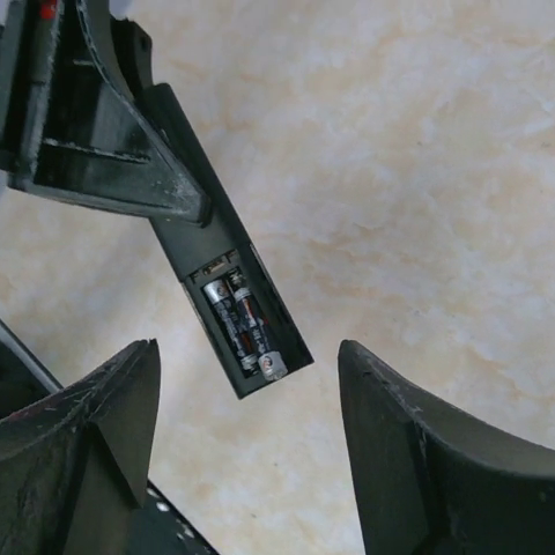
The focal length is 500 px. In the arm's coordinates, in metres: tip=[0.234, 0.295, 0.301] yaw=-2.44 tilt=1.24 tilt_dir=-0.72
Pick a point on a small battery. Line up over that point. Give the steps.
Small battery: at (216, 289)
Spot straight below the gripper: (391, 417)
Error right in the picture ≈ -0.040 m
Error up in the picture ≈ 0.041 m
Picture right, in the arm's axes = (cos(yaw), sin(yaw)) = (cos(-2.44), sin(-2.44)) = (-0.764, -0.645)
Picture up, in the arm's axes = (-sin(yaw), cos(yaw)) = (0.645, -0.764)
Move = error right × picture right + error up × picture up = -0.040 × (-0.764, -0.645) + 0.041 × (0.645, -0.764) = (0.057, -0.006) m
New position = tip + move = (0.234, 0.295) + (0.057, -0.006) = (0.291, 0.289) m
Distance to move = √(0.057² + (-0.006)²) = 0.057 m
Lined up before moving (within 0.02 m)? 0.057 ≥ 0.02, so no
